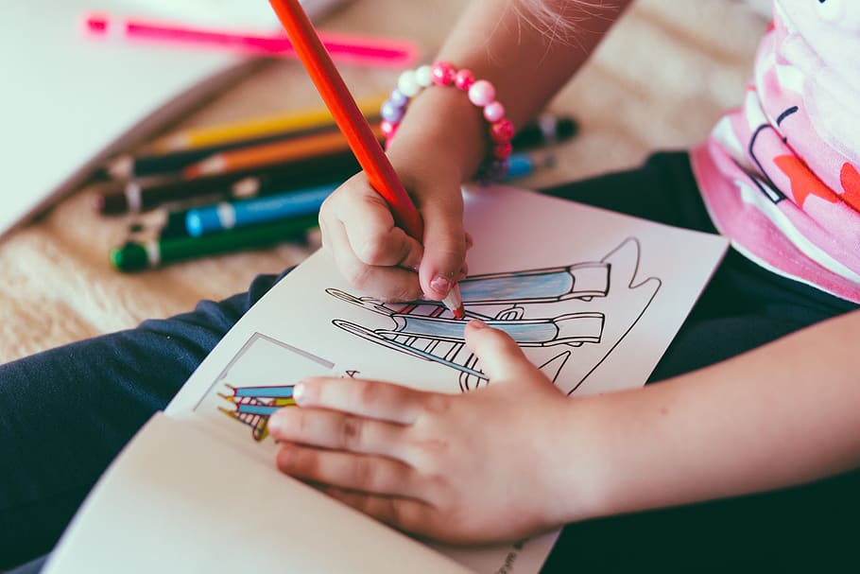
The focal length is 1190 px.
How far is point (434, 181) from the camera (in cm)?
40.2
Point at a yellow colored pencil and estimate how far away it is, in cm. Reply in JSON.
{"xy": [256, 127], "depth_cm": 54.8}
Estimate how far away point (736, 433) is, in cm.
34.5
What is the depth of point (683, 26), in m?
0.60
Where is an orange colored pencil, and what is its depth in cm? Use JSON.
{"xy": [273, 153], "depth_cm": 53.0}
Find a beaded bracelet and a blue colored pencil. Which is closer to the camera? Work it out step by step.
Beaded bracelet: at (475, 96), depth ≈ 42.3 cm
Blue colored pencil: at (255, 210), depth ≈ 50.6 cm
Depths: 42.3 < 50.6
Answer: beaded bracelet
